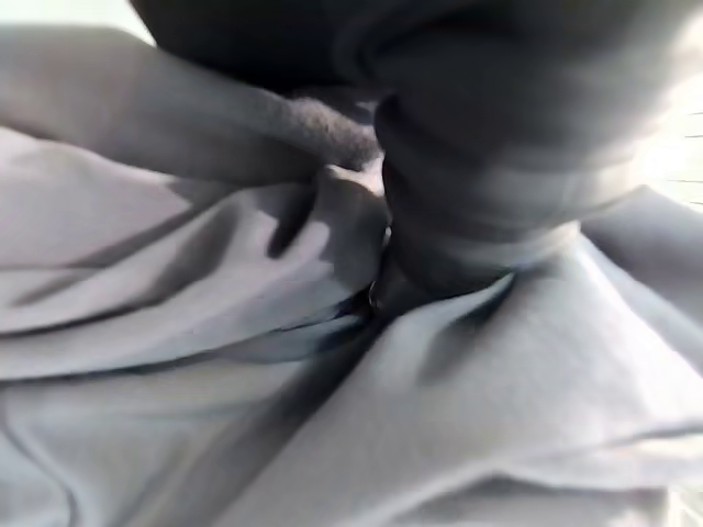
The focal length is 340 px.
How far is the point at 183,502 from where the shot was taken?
90 mm

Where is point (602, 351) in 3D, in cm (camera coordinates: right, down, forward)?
(5.9, 1.7, 8.4)

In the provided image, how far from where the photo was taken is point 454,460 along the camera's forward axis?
7.8 centimetres

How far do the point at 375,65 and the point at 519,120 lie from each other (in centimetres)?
3.2

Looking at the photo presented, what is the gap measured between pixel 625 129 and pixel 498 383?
0.059 metres

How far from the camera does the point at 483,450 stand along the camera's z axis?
0.078 m

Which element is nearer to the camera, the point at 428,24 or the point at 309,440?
the point at 428,24

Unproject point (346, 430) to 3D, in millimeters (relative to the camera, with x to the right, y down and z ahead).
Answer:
(-3, 38, 89)

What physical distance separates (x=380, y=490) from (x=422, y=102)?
8.5cm

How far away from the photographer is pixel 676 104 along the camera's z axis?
0.200 ft

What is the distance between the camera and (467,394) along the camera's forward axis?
3.33 inches

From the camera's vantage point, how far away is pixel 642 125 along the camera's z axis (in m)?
0.063

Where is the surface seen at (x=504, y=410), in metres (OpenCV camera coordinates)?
(0.035, 0.030, 0.082)

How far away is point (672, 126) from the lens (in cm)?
6.6

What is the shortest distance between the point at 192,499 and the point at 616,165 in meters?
0.127

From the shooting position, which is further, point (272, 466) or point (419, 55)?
point (272, 466)

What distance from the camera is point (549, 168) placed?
70mm

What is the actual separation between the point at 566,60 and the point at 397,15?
0.030 m

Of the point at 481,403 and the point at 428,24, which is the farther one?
the point at 481,403

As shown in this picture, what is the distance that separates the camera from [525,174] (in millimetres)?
72
